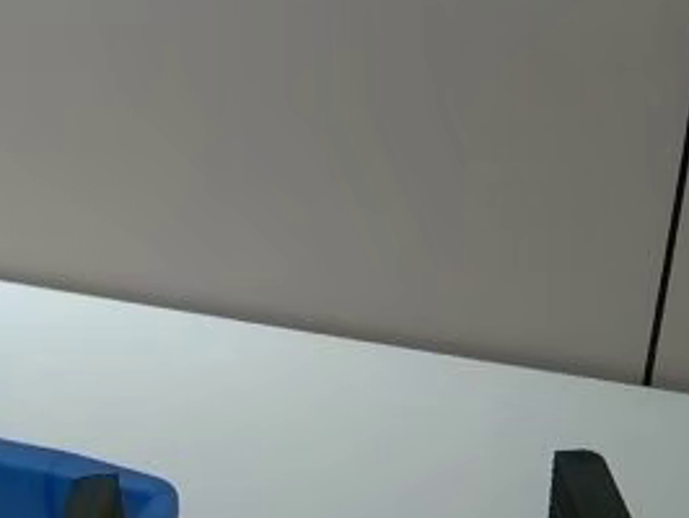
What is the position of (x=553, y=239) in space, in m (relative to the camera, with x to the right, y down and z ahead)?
(0.115, -0.011, 0.571)

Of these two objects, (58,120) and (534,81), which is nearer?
(534,81)

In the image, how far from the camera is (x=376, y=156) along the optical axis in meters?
0.582

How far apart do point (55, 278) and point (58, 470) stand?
0.317m

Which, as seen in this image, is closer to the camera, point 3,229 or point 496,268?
point 496,268

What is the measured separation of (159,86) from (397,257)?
0.570 ft

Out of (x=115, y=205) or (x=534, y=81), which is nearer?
(x=534, y=81)

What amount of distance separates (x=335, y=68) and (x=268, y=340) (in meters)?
0.166

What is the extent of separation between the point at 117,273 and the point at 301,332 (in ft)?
0.434

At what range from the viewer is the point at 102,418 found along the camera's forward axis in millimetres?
534

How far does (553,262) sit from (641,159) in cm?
7.7

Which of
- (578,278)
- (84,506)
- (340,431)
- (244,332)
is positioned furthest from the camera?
(244,332)

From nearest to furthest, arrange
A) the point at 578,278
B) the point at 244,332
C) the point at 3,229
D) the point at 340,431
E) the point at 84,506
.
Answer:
the point at 84,506 < the point at 340,431 < the point at 578,278 < the point at 244,332 < the point at 3,229

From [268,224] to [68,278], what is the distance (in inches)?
5.96

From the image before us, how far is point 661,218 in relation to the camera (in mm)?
550

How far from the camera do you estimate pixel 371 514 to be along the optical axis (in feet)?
1.550

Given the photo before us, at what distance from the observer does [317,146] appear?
1.932 ft

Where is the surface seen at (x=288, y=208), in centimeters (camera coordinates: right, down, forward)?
(-3.4, -3.0, 61.0)

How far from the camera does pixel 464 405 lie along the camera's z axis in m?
0.559

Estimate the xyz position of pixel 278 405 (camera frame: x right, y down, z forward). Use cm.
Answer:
(-3.6, 7.9, 55.3)

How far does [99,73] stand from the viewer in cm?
60.8

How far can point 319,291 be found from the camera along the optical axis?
2.056 feet

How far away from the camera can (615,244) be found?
1.848 feet
